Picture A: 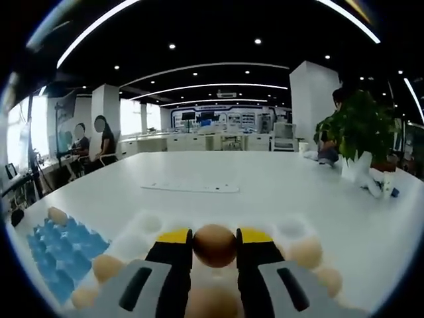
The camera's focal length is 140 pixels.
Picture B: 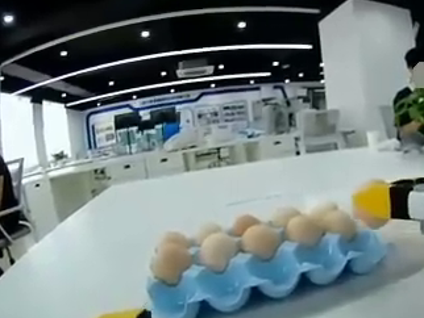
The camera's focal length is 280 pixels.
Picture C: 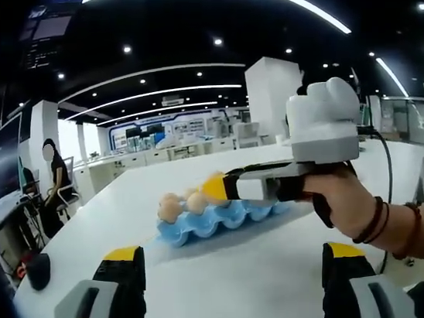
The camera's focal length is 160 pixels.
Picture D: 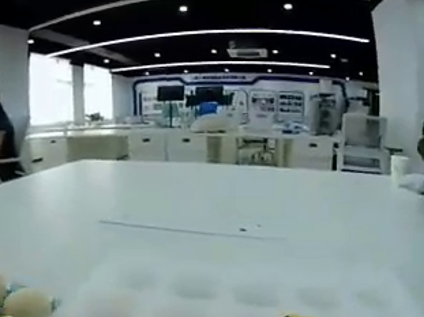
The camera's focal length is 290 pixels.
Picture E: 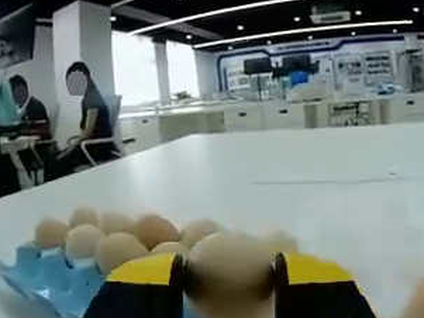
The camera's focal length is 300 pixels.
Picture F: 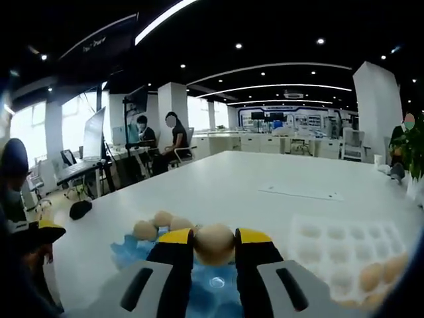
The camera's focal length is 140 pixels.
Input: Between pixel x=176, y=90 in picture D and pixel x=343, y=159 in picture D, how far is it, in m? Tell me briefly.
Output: About 3.962 m, straight-line.
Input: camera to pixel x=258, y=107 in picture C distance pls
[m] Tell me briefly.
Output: Depth: 3.940 m.
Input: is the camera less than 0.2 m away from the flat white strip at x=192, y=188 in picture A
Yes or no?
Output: No
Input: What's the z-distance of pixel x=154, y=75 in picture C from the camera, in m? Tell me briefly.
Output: 4.131 m from the camera.
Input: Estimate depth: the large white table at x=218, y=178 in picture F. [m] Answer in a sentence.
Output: I'd say 0.561 m.
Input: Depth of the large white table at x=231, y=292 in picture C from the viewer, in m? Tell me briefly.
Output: Approximately 0.131 m.
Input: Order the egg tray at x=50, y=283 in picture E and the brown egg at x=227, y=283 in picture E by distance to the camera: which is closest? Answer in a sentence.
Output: The brown egg is nearer the lens.
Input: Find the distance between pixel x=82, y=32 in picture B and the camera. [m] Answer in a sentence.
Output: That's 3.852 m.
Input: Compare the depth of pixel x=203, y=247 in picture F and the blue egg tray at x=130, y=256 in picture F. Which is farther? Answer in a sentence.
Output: The blue egg tray at x=130, y=256 in picture F lies farther out.
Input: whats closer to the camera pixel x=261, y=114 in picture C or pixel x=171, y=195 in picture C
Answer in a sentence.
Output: Pixel x=171, y=195 in picture C is closer.
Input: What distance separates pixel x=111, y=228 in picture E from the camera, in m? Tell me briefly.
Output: Approximately 0.263 m.
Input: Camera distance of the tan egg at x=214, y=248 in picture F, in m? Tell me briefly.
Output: About 0.093 m.
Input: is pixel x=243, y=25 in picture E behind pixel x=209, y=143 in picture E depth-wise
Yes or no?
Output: Yes
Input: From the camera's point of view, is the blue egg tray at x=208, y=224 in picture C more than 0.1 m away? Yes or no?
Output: Yes
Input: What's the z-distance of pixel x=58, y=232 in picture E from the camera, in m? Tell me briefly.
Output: Roughly 0.250 m from the viewpoint.
